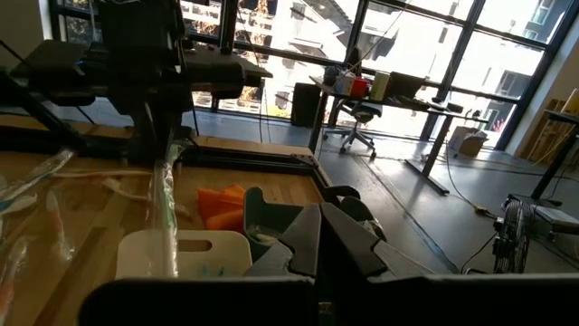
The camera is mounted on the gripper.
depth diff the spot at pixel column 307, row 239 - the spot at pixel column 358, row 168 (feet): -10
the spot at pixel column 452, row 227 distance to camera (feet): 8
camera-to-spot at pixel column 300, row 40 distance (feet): 11
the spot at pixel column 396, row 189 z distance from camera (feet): 9
